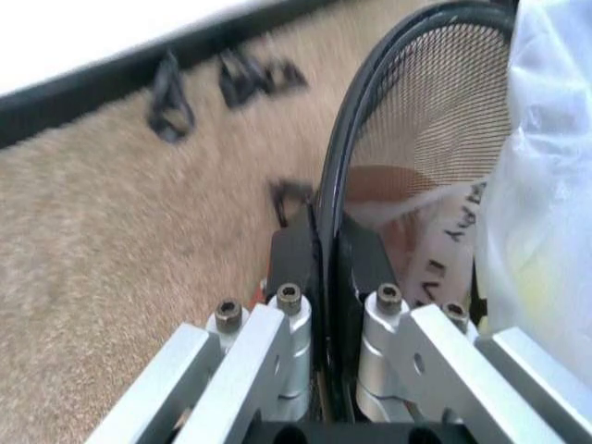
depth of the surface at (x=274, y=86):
437 mm
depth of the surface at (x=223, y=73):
414 mm
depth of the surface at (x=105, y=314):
309 mm
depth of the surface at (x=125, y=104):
361 mm
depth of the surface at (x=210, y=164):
381 mm
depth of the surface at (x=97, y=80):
323 mm
